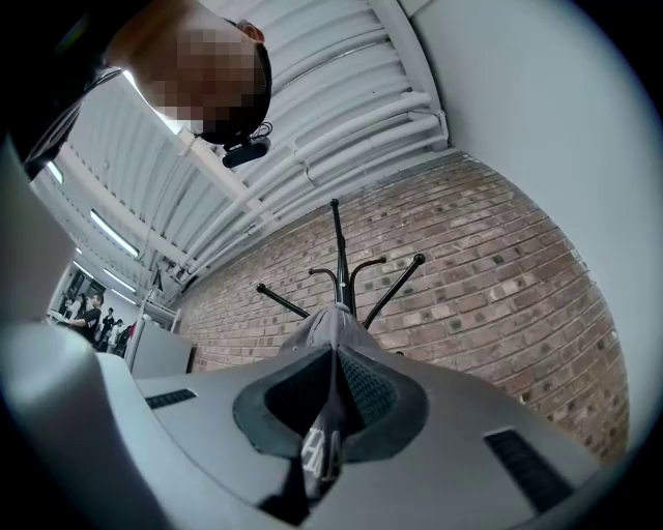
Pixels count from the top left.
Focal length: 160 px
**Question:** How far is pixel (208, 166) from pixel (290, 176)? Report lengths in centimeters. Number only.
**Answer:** 88.1

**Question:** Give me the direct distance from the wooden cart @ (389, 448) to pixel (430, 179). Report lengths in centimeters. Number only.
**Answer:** not in frame

